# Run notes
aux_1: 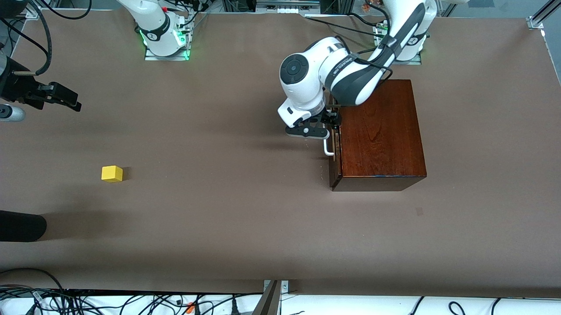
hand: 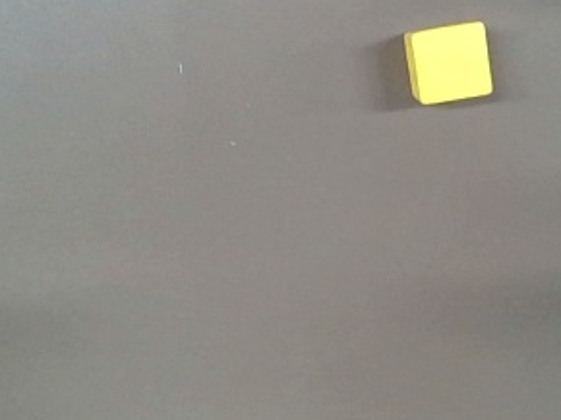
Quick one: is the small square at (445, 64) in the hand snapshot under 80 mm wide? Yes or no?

Yes.

